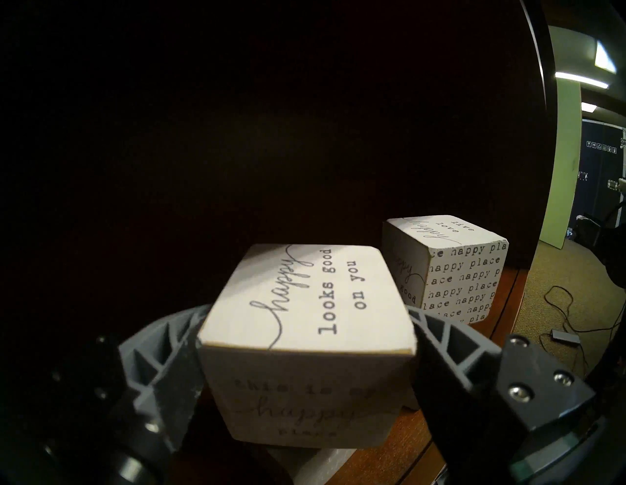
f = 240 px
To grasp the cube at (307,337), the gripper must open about 8 cm.
